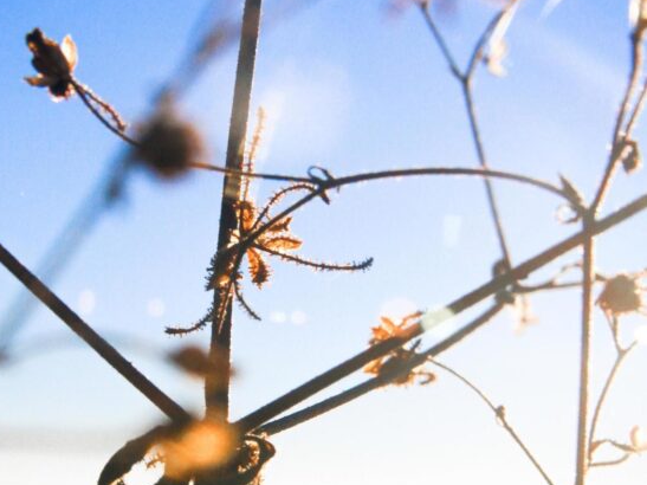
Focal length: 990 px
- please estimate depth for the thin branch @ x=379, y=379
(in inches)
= 7.1
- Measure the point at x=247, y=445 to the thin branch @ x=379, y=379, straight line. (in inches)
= 1.1
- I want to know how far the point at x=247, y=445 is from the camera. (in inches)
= 7.3
